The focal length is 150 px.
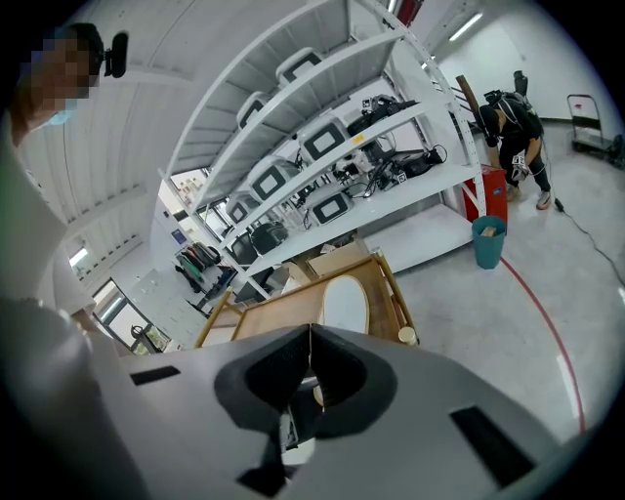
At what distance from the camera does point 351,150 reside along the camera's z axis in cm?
65.6

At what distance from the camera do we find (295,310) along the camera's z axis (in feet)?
1.53

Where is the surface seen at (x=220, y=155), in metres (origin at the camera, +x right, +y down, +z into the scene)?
(-0.994, -1.078, 1.300)

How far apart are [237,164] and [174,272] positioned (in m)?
3.68

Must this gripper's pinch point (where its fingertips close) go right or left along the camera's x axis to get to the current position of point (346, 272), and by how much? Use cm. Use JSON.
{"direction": "right", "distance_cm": 11.6}

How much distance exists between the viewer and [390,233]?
1304 mm

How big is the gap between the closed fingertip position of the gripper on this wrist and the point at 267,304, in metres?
0.55

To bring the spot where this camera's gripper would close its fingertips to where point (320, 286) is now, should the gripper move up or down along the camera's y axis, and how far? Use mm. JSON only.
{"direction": "down", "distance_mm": 54}

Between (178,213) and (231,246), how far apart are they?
13.030 feet

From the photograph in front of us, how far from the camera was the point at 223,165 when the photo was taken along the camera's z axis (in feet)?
2.64

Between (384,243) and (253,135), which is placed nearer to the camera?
(253,135)

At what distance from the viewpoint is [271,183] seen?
92.0 cm

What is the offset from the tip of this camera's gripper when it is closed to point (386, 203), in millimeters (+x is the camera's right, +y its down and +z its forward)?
(465, -360, 714)

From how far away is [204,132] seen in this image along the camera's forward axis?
33.66 inches

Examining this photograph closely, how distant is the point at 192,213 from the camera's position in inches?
42.72

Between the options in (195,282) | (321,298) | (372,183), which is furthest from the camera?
(195,282)

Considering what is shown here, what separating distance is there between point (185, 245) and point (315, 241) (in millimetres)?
4433

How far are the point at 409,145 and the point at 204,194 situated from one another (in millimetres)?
4406

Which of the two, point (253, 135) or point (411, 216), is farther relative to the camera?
point (411, 216)

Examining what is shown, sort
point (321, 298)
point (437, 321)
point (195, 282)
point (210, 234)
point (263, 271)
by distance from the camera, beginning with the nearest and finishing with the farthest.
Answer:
point (321, 298)
point (437, 321)
point (210, 234)
point (263, 271)
point (195, 282)

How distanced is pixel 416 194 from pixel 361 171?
14.540ft

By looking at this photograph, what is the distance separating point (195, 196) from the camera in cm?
101.8

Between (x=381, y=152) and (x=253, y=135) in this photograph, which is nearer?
(x=253, y=135)

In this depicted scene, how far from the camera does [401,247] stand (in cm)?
110.0

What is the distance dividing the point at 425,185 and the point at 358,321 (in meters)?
0.91

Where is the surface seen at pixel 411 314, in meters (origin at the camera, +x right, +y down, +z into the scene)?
(0.627, 0.380, 0.782)

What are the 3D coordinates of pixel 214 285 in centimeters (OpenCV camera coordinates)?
(-268.7, 88.2, 366.0)
